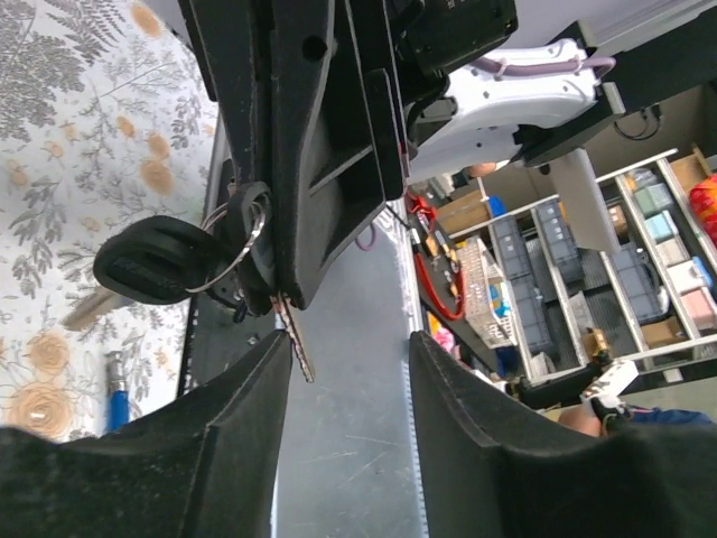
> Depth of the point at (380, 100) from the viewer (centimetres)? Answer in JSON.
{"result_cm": 18.1}
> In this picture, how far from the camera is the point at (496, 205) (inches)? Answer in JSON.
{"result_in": 177.4}
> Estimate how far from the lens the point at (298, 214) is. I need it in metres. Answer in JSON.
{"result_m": 0.137}
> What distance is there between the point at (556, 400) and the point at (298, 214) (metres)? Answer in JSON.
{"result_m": 1.069}
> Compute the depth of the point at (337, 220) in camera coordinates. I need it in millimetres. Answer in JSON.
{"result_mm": 177}
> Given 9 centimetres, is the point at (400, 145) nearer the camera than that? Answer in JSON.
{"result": false}
